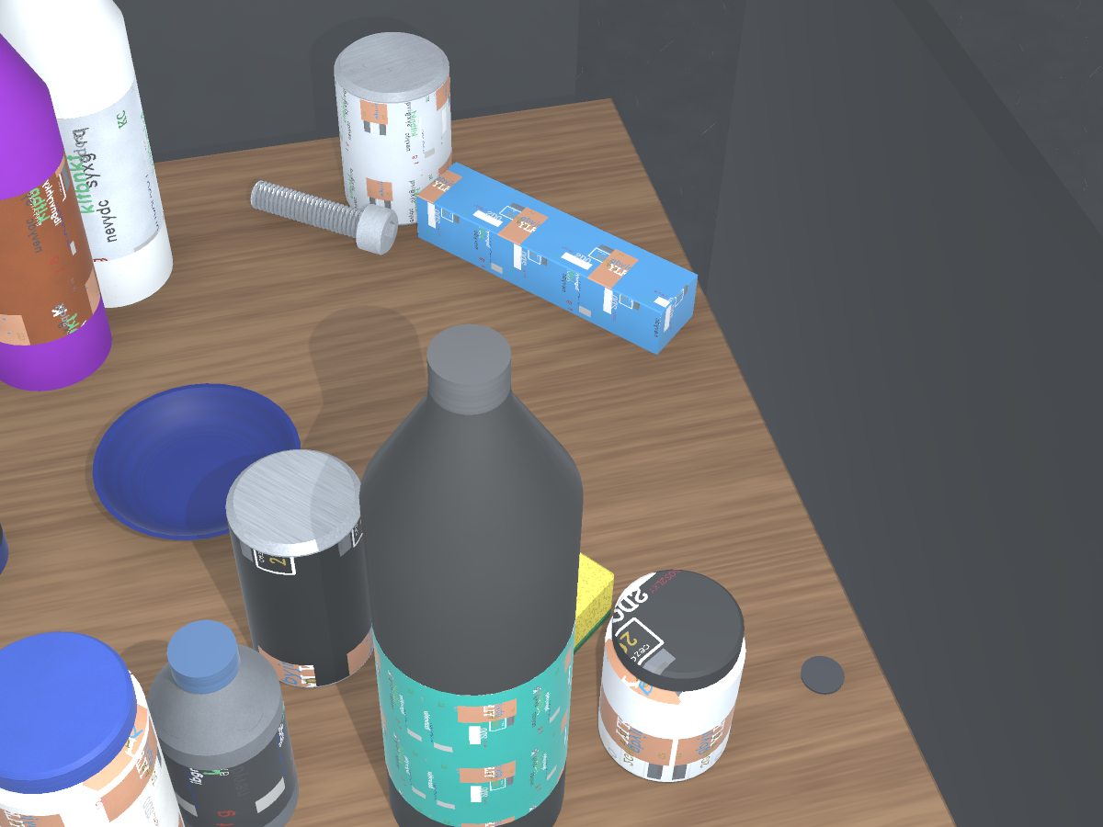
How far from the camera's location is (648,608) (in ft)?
2.457

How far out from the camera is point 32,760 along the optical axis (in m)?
0.627

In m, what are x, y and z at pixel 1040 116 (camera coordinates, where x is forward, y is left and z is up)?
(2.220, -0.687, 0.417)

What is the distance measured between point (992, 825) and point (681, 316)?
375 millimetres

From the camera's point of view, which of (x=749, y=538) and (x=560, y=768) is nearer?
(x=560, y=768)

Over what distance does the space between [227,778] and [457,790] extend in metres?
0.105

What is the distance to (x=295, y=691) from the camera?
82.8 cm

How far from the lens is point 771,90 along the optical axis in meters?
1.140

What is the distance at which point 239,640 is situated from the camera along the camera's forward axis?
848 millimetres

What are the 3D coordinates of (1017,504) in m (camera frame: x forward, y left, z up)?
(0.885, -0.261, -0.051)

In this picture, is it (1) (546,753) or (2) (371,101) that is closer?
(1) (546,753)

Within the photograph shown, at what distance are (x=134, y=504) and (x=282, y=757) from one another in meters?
0.222

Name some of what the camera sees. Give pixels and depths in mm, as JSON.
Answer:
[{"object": "can", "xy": [392, 119], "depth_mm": 1003}, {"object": "coin", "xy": [822, 674], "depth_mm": 840}]

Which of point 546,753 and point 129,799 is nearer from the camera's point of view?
point 129,799

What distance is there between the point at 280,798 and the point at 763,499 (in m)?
0.331

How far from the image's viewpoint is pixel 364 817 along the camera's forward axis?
780 millimetres

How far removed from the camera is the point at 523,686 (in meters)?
0.655

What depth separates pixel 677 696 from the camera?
73.7cm
